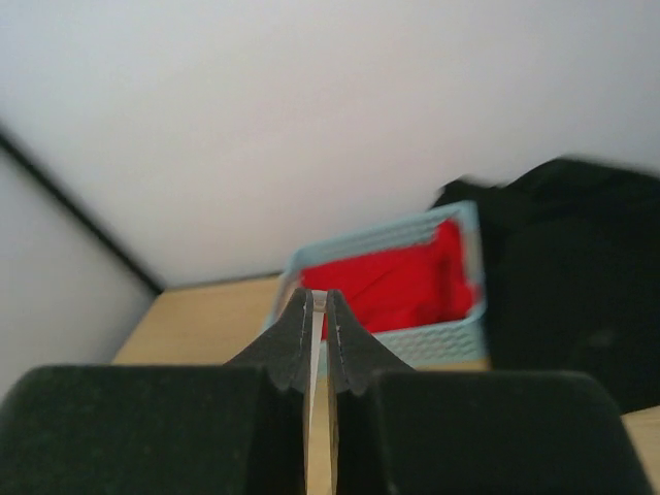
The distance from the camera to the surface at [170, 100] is 61.9 centimetres.
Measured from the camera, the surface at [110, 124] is 69.1 centimetres away.
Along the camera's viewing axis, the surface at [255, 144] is 63.6 centimetres out.
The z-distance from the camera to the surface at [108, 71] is 61.3 centimetres.
